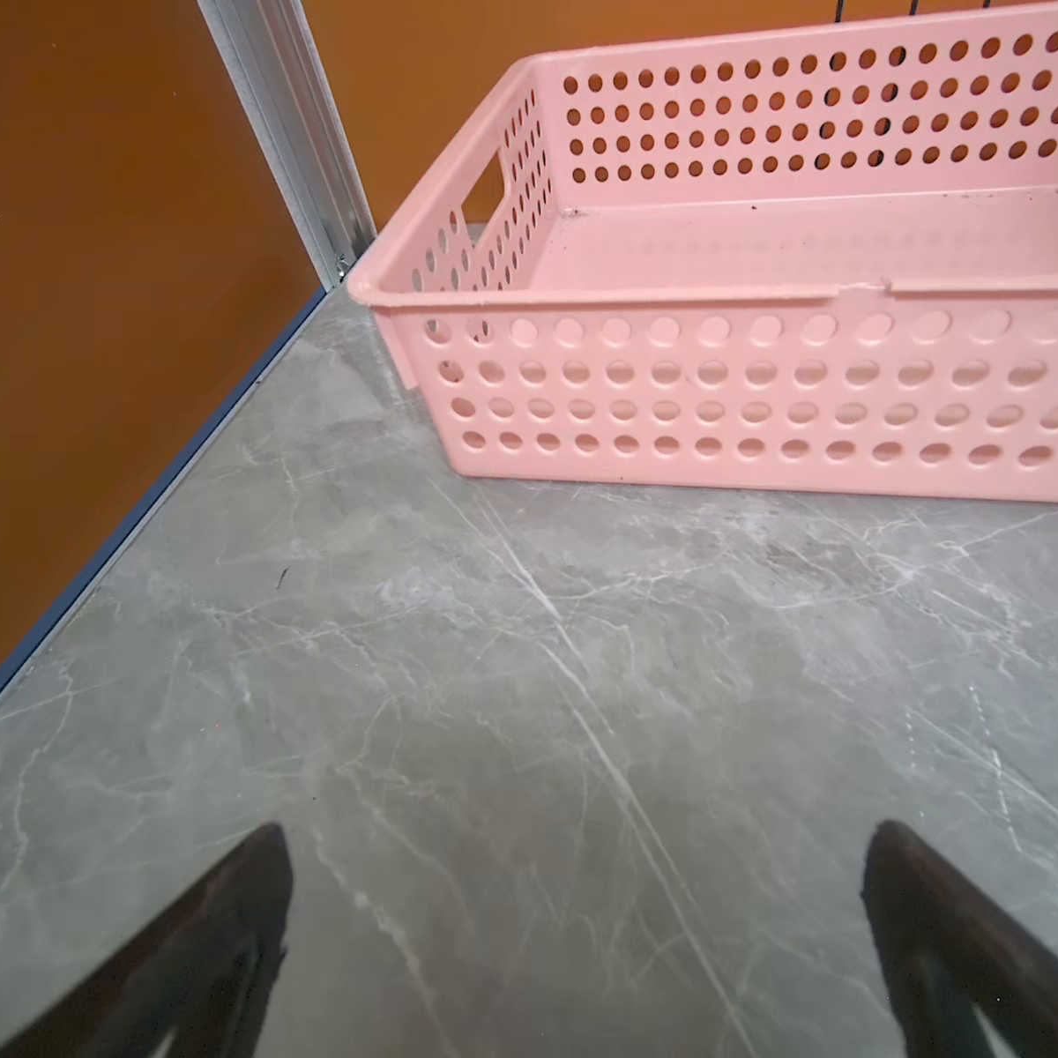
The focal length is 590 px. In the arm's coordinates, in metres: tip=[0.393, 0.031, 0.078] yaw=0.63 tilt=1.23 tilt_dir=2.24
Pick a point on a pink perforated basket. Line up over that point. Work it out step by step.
Pink perforated basket: pixel (934, 255)
Spot straight below the gripper: (604, 949)
Offset right in the image ≈ 0.181 m
Offset up in the image ≈ 0.273 m
Image right, in the arm's axes = (cos(yaw), sin(yaw)) = (cos(0.63), sin(0.63)) = (0.808, 0.589)
Image up, in the arm's axes = (-sin(yaw), cos(yaw)) = (-0.589, 0.808)
Move = offset right * image right + offset up * image up = 0.181 * (0.808, 0.589) + 0.273 * (-0.589, 0.808) = (-0.015, 0.327) m
Target = tip + move = (0.393, 0.031) + (-0.015, 0.327) = (0.378, 0.358) m
Length of the move = sqrt((-0.015)^2 + 0.327^2) = 0.327 m
Already lined up (within 0.02 m)? 0.327 >= 0.02, so no
